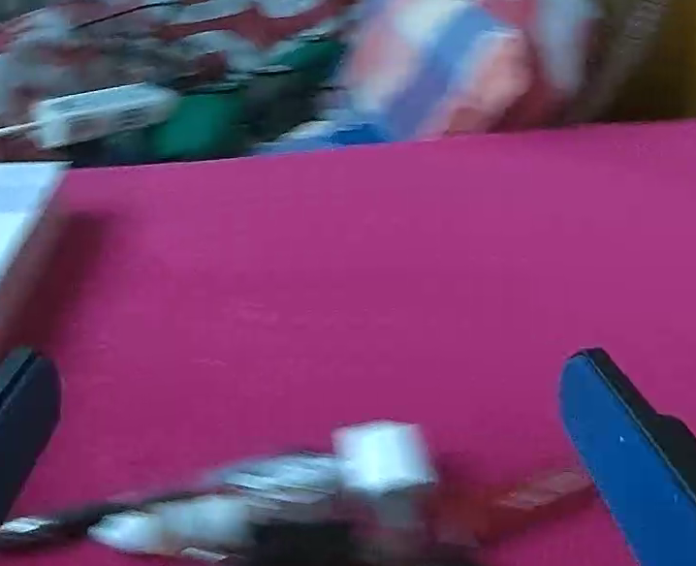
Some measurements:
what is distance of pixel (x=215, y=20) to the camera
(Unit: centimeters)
74.6
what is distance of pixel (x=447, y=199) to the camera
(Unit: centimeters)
39.9
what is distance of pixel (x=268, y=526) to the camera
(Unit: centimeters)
19.5
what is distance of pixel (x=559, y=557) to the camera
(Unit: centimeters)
20.5
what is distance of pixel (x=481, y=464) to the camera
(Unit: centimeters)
24.4
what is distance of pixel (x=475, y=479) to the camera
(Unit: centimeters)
23.8
